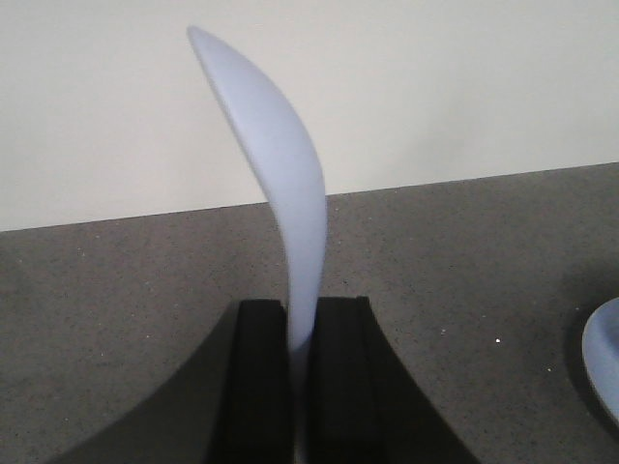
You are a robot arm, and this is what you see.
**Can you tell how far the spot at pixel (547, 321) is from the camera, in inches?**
21.5 in, roughly.

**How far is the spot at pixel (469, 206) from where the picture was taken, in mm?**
Estimated at 714 mm.

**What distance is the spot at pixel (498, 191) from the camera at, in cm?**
73.9 cm, roughly.

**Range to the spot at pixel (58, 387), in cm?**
I'd estimate 49.5 cm.

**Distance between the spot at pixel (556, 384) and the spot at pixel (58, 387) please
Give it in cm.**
I get 50.5 cm.

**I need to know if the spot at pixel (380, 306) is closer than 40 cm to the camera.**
No

